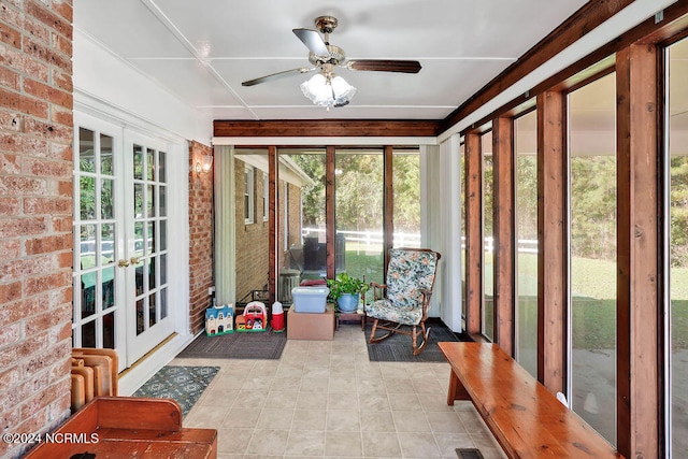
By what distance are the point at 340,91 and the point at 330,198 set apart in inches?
98.4

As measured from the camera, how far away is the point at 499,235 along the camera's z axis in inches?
124

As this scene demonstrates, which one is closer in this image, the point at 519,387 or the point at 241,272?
the point at 519,387

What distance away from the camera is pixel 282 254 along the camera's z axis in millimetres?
4785

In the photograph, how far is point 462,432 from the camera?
2328mm

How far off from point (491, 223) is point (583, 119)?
1.37 meters

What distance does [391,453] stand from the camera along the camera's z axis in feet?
6.99

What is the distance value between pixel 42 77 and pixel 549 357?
306cm

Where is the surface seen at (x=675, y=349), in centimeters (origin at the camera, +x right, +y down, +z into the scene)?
(154, 56, 167)

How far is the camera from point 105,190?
281 cm

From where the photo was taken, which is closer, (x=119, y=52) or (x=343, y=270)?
(x=119, y=52)

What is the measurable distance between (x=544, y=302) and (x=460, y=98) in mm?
2199

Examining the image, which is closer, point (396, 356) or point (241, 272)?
point (396, 356)

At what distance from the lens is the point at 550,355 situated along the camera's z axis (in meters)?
2.42

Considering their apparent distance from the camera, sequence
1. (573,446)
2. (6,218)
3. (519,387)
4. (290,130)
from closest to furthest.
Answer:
(6,218) → (573,446) → (519,387) → (290,130)

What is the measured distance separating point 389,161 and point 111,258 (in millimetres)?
3229

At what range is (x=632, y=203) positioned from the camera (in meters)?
1.70

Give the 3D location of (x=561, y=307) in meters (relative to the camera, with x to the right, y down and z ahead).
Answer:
(1.46, 0.53, 2.41)

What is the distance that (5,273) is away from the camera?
1138mm

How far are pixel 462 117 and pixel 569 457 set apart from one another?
3.20 m

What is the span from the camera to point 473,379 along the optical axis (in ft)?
7.14

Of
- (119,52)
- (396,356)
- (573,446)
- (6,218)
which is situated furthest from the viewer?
(396,356)

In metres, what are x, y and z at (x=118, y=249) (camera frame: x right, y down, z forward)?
(-1.85, 0.17, 2.95)
